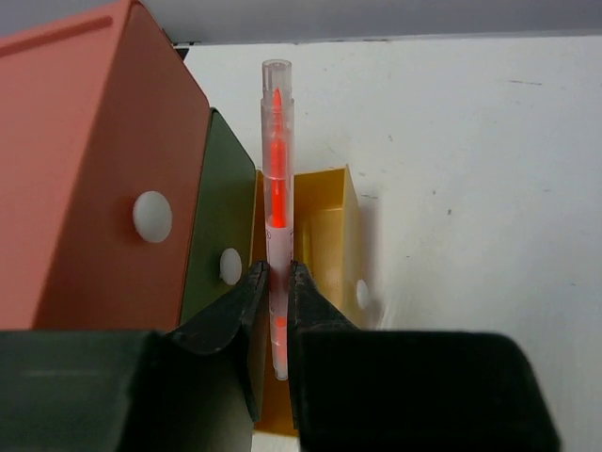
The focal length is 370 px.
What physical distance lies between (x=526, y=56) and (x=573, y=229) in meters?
0.173

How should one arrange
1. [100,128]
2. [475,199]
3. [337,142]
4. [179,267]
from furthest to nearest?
[337,142], [475,199], [179,267], [100,128]

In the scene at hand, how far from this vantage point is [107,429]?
0.029 meters

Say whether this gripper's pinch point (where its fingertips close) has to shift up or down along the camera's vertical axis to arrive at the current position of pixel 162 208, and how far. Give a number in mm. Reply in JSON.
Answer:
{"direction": "up", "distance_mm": 26}

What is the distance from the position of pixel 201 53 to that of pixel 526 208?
427 millimetres

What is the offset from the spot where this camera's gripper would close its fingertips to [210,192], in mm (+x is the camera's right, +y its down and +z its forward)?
(-42, -38, 60)

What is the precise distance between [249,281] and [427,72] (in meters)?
0.334

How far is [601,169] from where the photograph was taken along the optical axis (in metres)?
0.282

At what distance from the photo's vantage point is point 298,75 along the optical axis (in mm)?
416

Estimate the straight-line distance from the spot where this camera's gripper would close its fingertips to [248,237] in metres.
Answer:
0.110

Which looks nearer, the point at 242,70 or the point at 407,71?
the point at 407,71

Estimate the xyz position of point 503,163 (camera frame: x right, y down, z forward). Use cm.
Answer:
(17.6, -5.5, 30.7)

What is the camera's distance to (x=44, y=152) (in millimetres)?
136

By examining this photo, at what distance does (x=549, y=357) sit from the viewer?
24.6 cm

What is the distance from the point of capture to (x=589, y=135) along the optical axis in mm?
294

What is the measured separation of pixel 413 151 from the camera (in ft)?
1.105

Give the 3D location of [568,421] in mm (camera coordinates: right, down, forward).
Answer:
(173, 121, 231)

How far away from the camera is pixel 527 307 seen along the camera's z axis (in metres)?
0.262

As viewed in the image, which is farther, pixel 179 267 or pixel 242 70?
pixel 242 70

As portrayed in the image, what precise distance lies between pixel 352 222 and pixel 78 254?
8.10 inches

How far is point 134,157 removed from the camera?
15.2 cm

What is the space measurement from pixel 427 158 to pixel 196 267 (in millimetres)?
235

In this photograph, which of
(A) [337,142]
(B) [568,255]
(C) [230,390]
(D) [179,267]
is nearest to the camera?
(C) [230,390]

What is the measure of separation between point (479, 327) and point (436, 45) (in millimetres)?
281

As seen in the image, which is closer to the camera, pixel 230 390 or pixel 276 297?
pixel 230 390

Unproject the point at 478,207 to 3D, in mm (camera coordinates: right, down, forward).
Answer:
(150, -18, 299)

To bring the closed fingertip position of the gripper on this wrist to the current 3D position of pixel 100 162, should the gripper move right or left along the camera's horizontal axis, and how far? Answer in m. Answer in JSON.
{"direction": "left", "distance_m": 0.066}
